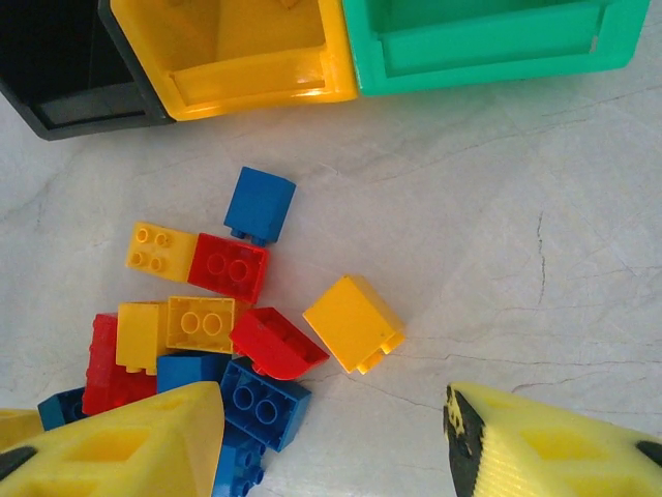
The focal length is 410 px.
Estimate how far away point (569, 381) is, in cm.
19.5
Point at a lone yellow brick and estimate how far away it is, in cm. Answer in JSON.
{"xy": [352, 323], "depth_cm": 20.1}
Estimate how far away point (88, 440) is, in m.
0.068
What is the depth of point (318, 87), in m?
0.216
